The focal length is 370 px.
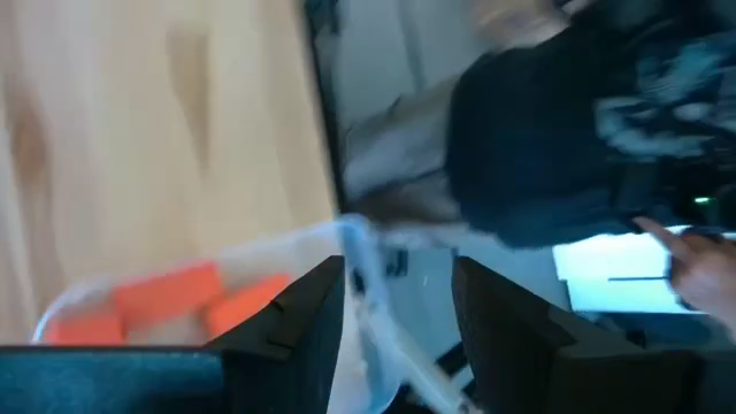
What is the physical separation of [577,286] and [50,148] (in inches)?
123.23

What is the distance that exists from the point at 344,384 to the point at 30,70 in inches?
12.80

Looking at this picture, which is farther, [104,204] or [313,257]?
[313,257]

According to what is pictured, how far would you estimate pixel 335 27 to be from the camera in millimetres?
379

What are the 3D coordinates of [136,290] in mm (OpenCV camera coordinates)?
(-151, 51, 237)

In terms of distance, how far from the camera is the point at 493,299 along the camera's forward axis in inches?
3.12

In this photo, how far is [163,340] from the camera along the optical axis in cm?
24.4

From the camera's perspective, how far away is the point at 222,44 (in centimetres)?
30.5

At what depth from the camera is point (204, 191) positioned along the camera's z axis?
27.8 cm

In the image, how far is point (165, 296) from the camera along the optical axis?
247 millimetres

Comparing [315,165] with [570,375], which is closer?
[570,375]

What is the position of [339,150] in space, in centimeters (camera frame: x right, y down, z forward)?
(-3.1, -6.2, 38.2)

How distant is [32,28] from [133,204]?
116mm

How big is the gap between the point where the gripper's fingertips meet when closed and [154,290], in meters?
0.206

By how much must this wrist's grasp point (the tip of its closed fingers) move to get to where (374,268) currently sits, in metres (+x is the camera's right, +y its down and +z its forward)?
(-0.006, 0.041, 0.275)

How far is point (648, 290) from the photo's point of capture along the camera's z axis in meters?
2.497

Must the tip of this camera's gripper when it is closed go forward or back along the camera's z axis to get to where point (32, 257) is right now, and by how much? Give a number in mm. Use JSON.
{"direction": "forward", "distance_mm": 95}

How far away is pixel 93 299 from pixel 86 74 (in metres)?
0.142

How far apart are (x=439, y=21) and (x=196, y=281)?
229.6 centimetres

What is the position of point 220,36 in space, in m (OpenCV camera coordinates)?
(-0.124, -0.143, 0.304)

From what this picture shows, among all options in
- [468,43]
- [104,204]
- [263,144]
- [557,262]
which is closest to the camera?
[104,204]

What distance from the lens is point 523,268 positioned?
2436 mm

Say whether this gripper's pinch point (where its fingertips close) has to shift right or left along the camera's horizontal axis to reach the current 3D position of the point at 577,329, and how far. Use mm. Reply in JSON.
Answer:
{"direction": "right", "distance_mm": 27}

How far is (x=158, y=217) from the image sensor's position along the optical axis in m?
0.253

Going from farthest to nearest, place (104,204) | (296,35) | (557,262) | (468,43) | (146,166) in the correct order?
(557,262) → (468,43) → (296,35) → (146,166) → (104,204)

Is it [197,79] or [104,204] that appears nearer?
[104,204]

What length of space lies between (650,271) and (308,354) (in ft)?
10.049
